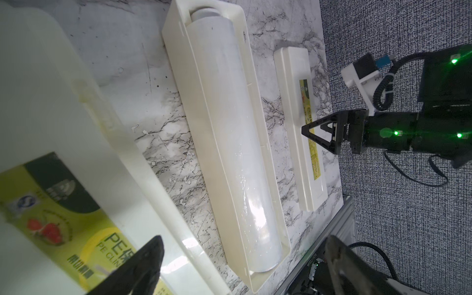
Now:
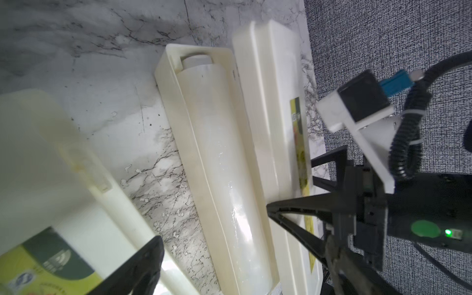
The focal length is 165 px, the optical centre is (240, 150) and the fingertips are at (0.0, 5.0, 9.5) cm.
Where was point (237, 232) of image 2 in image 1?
[245, 200]
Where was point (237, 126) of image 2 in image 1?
[247, 89]
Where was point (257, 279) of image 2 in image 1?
[265, 249]
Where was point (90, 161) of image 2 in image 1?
[95, 95]
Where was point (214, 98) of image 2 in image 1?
[224, 54]
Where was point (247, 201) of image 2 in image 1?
[257, 168]
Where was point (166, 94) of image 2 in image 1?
[174, 52]
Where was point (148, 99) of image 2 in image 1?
[155, 59]
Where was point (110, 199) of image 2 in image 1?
[115, 137]
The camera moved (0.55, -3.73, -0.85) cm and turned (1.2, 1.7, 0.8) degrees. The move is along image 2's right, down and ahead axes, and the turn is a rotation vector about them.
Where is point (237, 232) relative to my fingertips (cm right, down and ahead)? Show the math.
In image 1: (245, 200)
Lens distortion: small
With the camera's turn undone = (245, 200) rotated by (-1.2, -1.7, -0.8) degrees = (241, 204)
Disparity in y = 204 - 232 = -28 px
Pixels from centre = 204 - 150 = 54 px
Depth = (focal length × move down - pixels from centre × move ahead) / disparity = (165 × (-3.73) - 54 × (-0.85)) / (-28) = (-615.45 - (-45.9)) / (-28) = -569.55 / (-28) = 20.3 cm
Right of the camera ≈ -0.5 cm
Down from the camera ≈ 9.5 cm
Offset = (right, down, depth) - fingertips = (-0.5, 9.5, 20.3) - (0.0, 5.0, 9.5) = (-0.5, 4.5, 10.8) cm
Between the fingers? no
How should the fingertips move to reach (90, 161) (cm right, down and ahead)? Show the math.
In image 1: (95, 95)
Lens distortion: small
With the camera's turn undone = (95, 95) rotated by (-1.2, -1.7, -0.8) degrees = (86, 99)
Disparity in y = 99 - 161 = -62 px
Pixels from centre = 99 - 150 = -51 px
Depth = (focal length × move down - pixels from centre × move ahead) / disparity = (165 × (-3.73) - (-51) × (-0.85)) / (-62) = (-615.45 - 43.35) / (-62) = -658.8 / (-62) = 10.6 cm
Right of the camera = (x - centre x) × depth / focal length = (90 - 240) × 10.6 / 165 = -9.6 cm
Down from the camera = (y - centre y) × depth / focal length = (161 - 150) × 10.6 / 165 = 0.7 cm
Offset = (right, down, depth) - fingertips = (-9.6, 0.7, 10.6) - (0.0, 5.0, 9.5) = (-9.6, -4.3, 1.1) cm
Between the fingers? no
